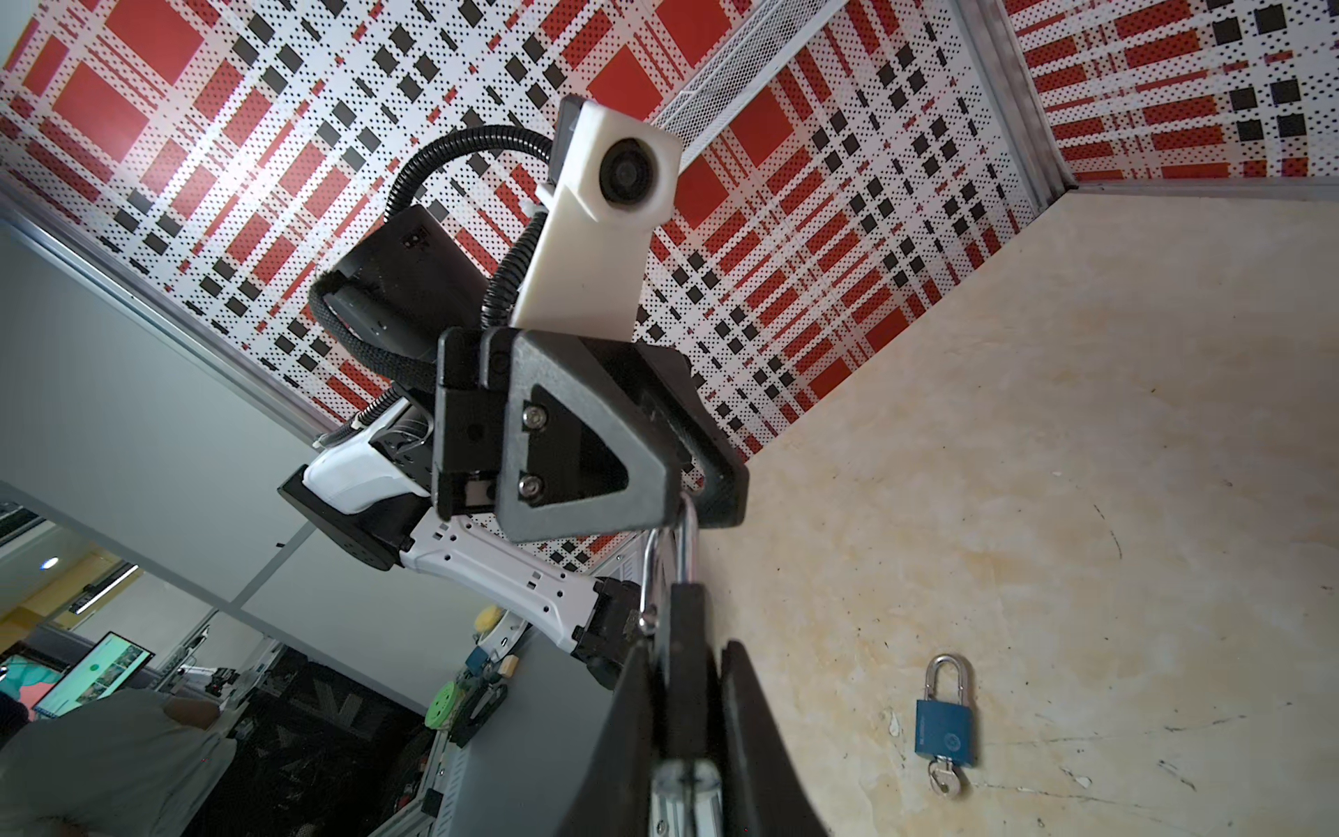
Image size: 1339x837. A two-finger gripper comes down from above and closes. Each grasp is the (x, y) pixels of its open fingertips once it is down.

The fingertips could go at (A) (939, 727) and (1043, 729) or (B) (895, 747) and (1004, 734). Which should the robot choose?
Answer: B

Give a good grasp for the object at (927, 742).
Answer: [[905, 739], [993, 758]]

